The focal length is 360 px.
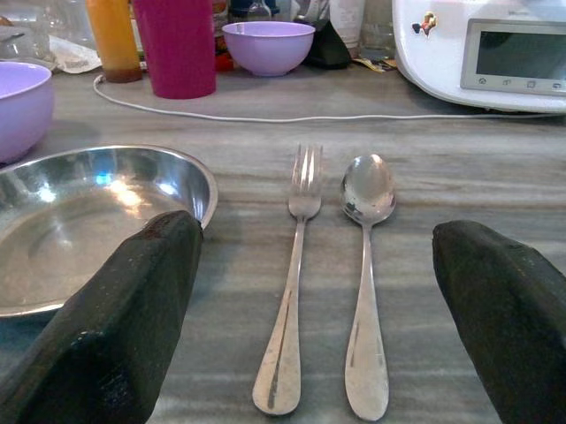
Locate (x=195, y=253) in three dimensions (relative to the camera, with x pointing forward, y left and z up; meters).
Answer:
(0.097, 0.024, -0.013)

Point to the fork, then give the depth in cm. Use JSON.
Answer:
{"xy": [292, 292], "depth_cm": 18.9}

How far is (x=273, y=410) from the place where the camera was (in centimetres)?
14.0

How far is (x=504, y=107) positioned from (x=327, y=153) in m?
0.219

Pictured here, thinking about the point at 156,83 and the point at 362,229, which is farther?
the point at 156,83

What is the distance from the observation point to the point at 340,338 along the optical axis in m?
0.169

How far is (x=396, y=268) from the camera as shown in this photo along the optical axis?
0.209 metres

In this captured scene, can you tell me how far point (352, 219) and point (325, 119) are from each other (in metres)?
0.187

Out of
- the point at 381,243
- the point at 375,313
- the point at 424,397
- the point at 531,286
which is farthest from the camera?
the point at 381,243

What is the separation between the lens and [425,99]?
0.465 meters

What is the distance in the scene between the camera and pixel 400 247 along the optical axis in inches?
8.82

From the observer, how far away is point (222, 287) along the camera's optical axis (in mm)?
195

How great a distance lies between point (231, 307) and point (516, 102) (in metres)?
0.385

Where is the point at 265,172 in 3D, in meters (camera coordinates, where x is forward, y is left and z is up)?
(0.298, 0.014, 0.029)

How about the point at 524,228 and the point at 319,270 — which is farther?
the point at 524,228

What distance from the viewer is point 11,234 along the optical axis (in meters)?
0.220

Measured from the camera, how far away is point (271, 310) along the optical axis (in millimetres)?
183

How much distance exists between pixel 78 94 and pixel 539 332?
533mm
